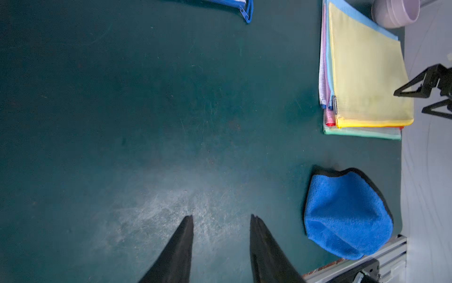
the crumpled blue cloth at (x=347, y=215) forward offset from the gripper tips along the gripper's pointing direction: 5 in
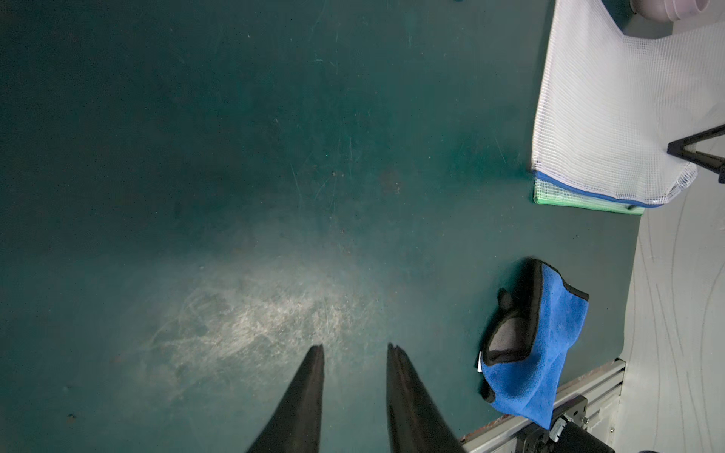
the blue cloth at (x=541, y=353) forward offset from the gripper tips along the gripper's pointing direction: 5 in
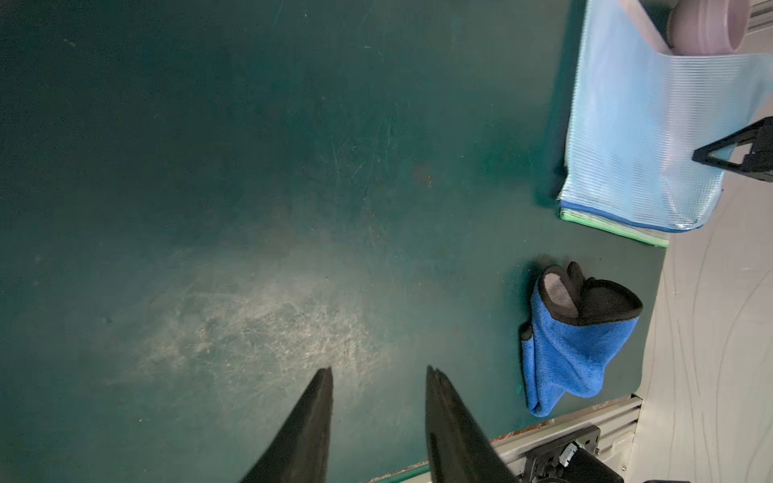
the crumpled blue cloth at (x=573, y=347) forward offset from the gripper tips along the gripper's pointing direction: 6 in
